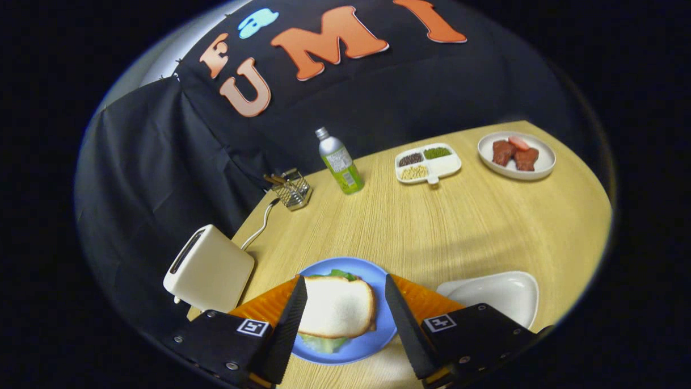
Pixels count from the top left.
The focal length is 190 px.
the cream toaster @ (x=208, y=270) depth from viewpoint (m) = 0.27
direct distance the green bottle @ (x=340, y=161)–the surface at (x=458, y=255) (m) = 0.33
camera-to-green bottle @ (x=340, y=161) distance (m) = 0.42
the wooden table @ (x=458, y=229) depth (from camera) (m) = 0.25
the surface at (x=369, y=278) depth (m) = 0.24
